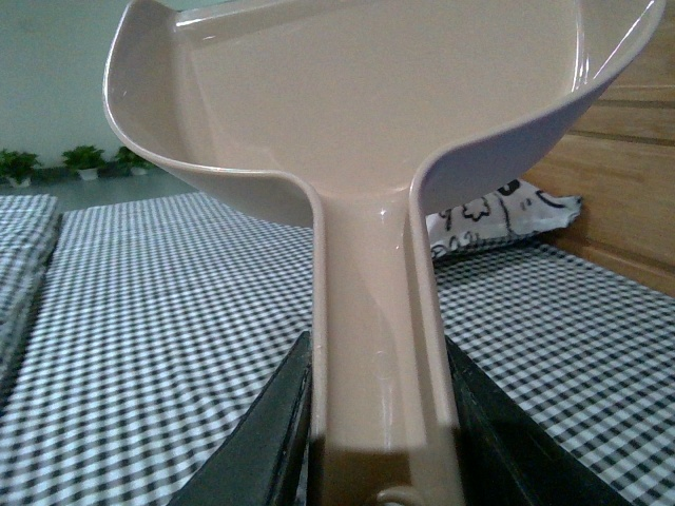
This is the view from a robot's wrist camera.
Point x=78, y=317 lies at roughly 0.72 metres from the camera.
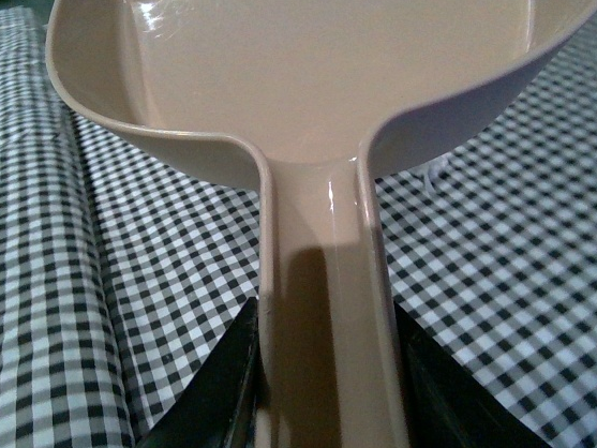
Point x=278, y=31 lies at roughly 0.20 metres from the camera.
